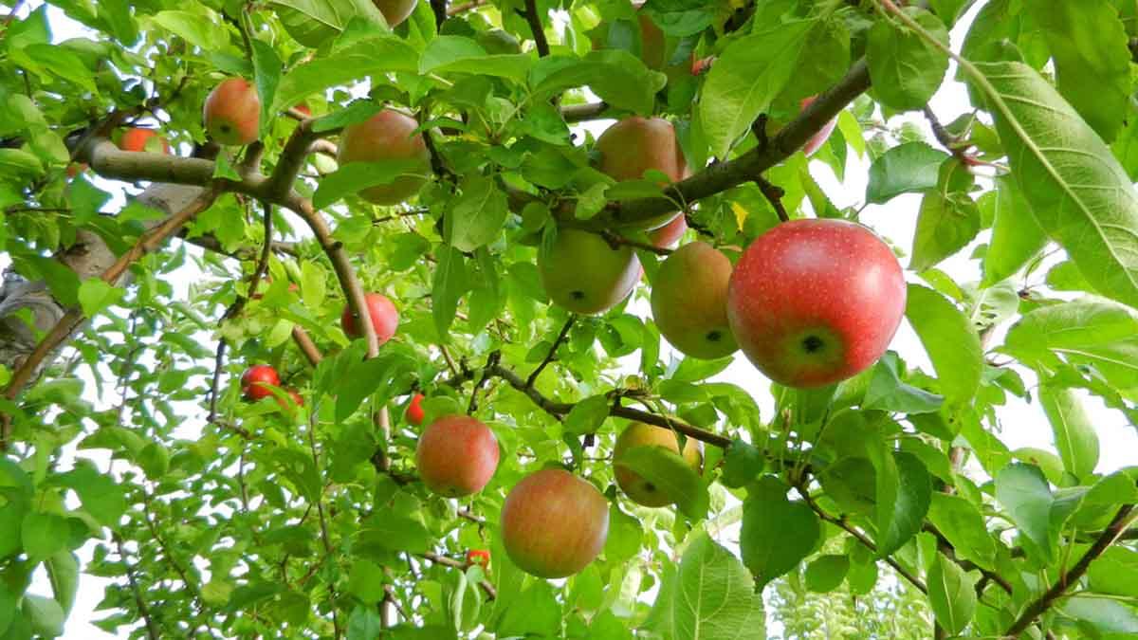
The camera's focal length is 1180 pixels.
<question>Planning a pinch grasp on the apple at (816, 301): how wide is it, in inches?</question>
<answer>It measures about 3.1 inches.</answer>
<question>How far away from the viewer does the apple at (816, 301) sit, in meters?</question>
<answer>0.505 meters or so.</answer>
